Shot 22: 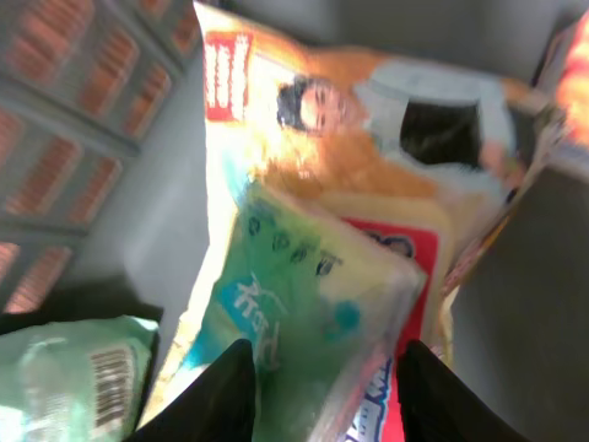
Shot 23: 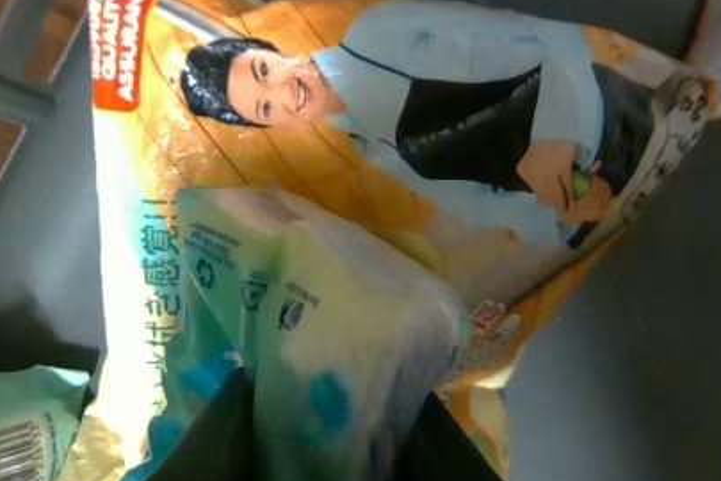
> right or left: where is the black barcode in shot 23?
left
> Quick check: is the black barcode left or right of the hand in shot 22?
left
